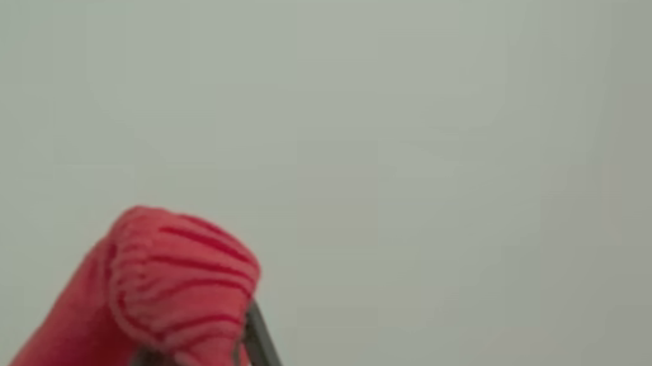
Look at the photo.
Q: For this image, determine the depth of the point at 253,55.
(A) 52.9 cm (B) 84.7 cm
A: (A) 52.9 cm
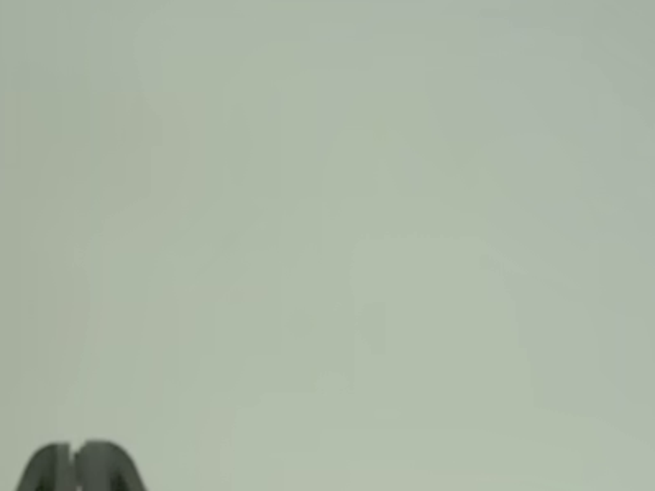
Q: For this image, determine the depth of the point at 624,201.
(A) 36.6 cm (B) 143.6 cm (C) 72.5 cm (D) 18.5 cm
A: (C) 72.5 cm
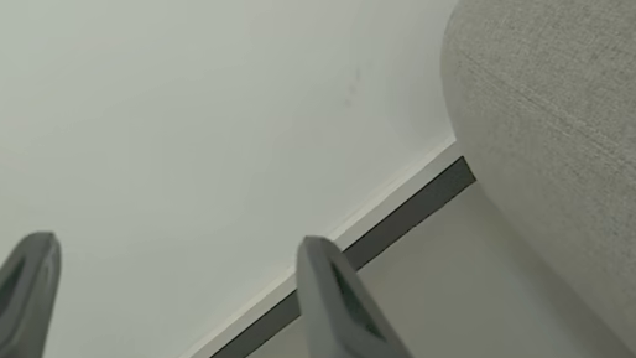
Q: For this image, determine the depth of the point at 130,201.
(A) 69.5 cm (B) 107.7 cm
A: (A) 69.5 cm
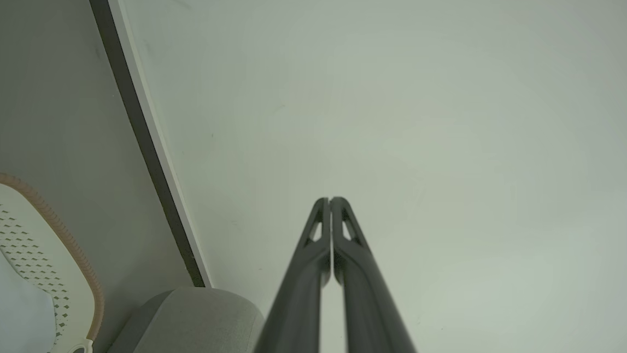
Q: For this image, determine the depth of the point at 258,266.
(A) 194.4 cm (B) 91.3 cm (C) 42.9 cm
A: (B) 91.3 cm
